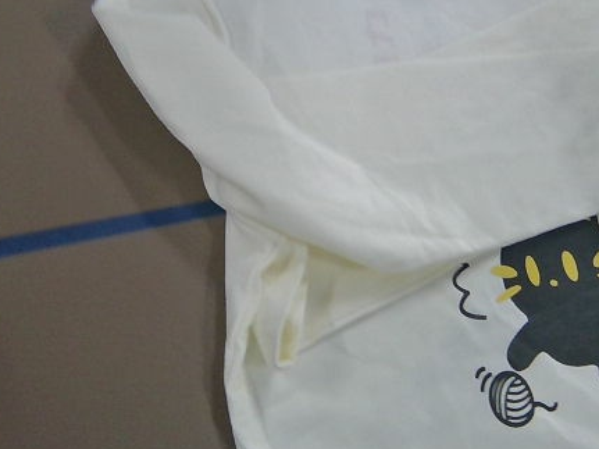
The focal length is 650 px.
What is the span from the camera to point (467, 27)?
0.45m

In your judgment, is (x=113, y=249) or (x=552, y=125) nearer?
(x=113, y=249)

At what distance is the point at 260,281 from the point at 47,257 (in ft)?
0.34

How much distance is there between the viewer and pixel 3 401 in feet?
0.95

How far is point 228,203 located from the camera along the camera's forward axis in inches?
13.69

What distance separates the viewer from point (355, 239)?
363mm

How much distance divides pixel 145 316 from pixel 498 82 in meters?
0.28

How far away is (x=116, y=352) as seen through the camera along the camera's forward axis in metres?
0.31

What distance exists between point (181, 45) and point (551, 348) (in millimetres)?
283

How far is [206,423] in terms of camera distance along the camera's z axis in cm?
31.4

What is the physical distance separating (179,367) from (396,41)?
25.1cm

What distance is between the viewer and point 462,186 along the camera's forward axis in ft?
1.31

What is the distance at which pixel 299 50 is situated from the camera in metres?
0.40

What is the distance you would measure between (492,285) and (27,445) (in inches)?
10.26

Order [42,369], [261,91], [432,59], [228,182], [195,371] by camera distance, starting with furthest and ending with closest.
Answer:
[432,59] → [261,91] → [228,182] → [195,371] → [42,369]

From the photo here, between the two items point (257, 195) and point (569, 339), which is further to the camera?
point (569, 339)

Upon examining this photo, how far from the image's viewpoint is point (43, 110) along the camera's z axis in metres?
0.34

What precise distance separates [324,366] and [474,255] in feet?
0.39

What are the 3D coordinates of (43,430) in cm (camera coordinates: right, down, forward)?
(-11.2, 9.0, 29.1)

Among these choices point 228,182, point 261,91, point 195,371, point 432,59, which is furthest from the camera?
point 432,59

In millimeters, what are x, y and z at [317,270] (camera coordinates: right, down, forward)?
(10, 25, 351)

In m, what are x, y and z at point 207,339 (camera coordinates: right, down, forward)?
(-0.046, 0.057, 0.326)

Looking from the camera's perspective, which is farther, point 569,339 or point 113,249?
point 569,339
